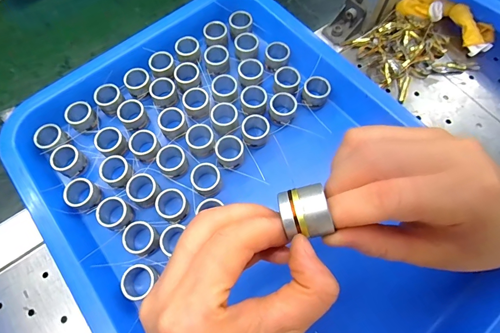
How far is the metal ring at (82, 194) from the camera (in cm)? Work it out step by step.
Edge pixels: (63, 195), (101, 195)
Real size ≈ 3.3 cm
Size in the image = 101 − 63 = 38 px
Focal length ≈ 320 px
Depth = focal length × real size ÷ size in the image = 320 × 3.3 ÷ 38 = 27.8 cm
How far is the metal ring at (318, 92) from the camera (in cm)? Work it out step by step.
Edge pixels: (315, 75), (315, 108)
Real size ≈ 3.2 cm
Size in the image = 108 − 75 = 33 px
Depth = focal length × real size ÷ size in the image = 320 × 3.2 ÷ 33 = 31.0 cm
